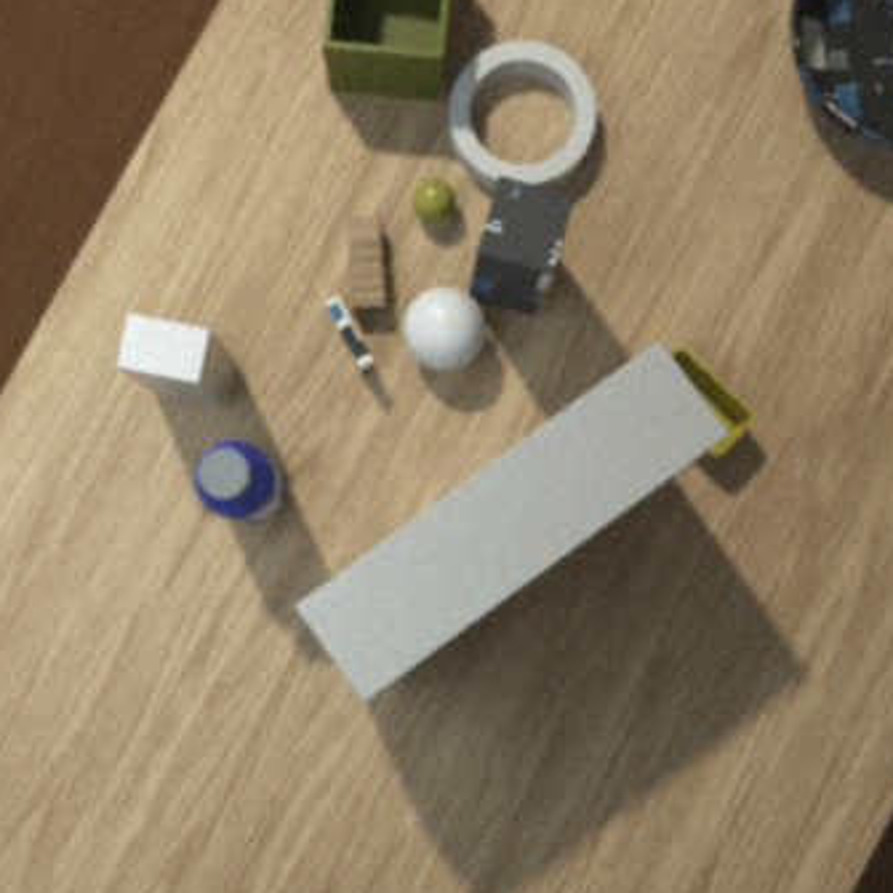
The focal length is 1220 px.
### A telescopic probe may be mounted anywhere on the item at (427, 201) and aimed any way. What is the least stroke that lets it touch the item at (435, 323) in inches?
2.0 inches

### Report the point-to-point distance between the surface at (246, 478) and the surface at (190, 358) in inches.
3.4 inches

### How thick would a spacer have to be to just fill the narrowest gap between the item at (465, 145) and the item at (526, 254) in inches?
1.2 inches

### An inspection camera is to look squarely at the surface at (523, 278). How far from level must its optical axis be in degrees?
1°

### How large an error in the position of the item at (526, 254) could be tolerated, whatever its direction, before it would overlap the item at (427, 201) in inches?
1.0 inches

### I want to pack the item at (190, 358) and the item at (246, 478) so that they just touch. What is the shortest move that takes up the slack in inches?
1.4 inches

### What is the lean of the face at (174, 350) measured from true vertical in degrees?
90°

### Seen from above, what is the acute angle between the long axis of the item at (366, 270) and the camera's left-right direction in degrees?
86°

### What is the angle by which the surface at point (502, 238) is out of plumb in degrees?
90°

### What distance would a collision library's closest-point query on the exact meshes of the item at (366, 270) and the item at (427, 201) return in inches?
1.0 inches

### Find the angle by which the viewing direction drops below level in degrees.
84°

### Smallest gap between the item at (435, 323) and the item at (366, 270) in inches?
0.7 inches

